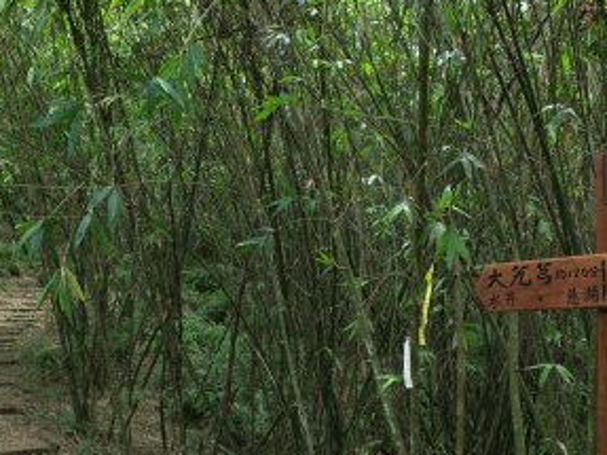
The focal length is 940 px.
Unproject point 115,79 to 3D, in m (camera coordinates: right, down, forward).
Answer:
(-0.86, -0.68, 4.32)

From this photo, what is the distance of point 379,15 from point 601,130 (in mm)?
1374

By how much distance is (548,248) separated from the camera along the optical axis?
161 inches

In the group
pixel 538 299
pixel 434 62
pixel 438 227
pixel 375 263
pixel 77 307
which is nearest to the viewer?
pixel 538 299

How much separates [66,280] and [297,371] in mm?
1574

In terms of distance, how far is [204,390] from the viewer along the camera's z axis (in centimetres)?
573

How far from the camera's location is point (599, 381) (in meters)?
2.10

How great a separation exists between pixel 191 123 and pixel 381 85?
1286 millimetres

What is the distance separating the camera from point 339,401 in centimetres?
456

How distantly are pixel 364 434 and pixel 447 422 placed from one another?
0.85 m

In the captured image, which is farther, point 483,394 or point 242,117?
point 483,394

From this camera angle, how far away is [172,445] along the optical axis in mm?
5610

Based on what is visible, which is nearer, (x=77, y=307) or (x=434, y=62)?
(x=434, y=62)

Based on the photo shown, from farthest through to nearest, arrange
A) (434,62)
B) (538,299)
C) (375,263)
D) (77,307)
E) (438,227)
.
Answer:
(77,307) > (375,263) > (434,62) > (438,227) > (538,299)

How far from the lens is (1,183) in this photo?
5297mm

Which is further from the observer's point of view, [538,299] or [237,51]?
[237,51]

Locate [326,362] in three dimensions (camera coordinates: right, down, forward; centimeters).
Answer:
(11, 67, 466)

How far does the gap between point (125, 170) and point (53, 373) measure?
2.69 meters

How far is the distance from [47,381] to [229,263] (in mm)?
2203

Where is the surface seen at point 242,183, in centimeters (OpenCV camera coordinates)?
(-30, -22, 465)

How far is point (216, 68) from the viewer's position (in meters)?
4.29

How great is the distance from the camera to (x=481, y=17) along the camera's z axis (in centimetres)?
344

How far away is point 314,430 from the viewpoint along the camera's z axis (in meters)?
4.89
